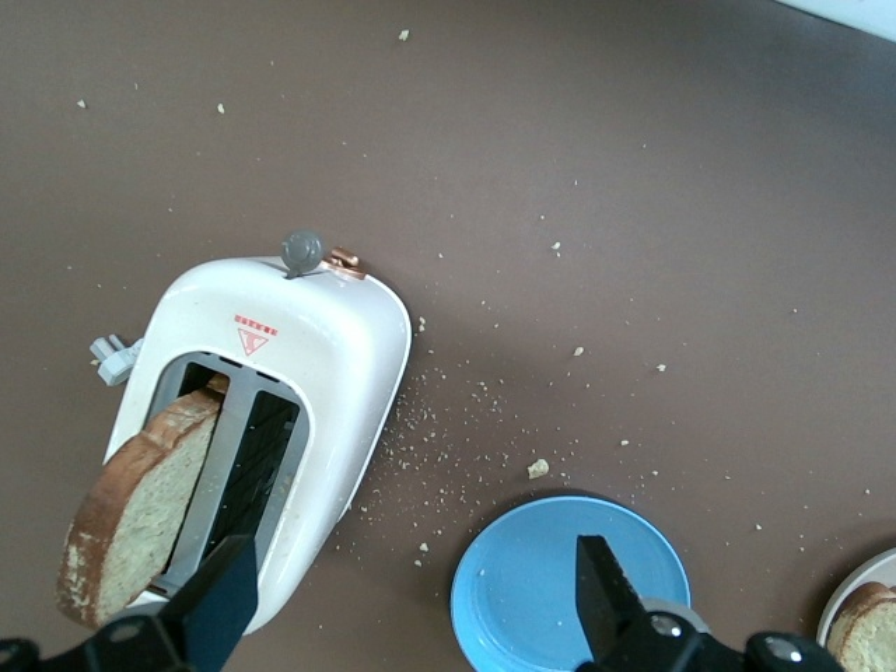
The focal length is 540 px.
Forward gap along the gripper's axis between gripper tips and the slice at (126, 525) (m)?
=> Roughly 0.077 metres ahead of the tips.
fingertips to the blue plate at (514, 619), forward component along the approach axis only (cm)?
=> Around 29.4 centimetres to go.
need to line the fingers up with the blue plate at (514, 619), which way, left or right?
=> Right, I think.
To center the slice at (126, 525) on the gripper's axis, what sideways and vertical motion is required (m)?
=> Shift 0.138 metres left and 0.028 metres down.
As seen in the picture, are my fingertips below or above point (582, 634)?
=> The fingertips appear above point (582, 634) in the picture.
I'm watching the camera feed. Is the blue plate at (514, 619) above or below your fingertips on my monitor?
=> In the photo, the blue plate at (514, 619) is below the fingertips.
